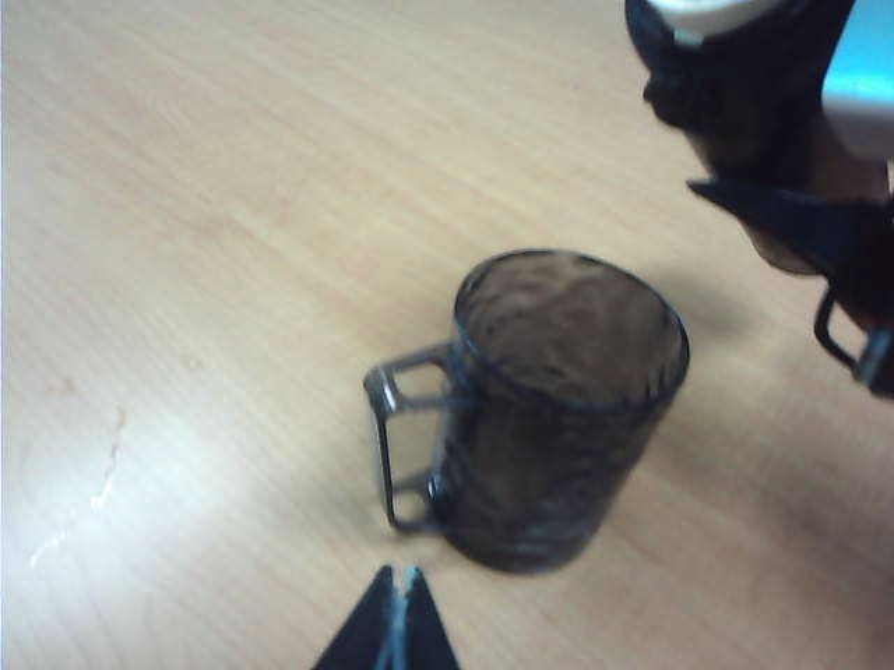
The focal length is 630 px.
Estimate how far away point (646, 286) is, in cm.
21.9
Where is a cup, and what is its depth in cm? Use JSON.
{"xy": [559, 406], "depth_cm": 17.6}
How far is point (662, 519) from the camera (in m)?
0.265
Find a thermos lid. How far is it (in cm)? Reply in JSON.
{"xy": [742, 70], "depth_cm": 16.3}
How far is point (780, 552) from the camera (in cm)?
26.2
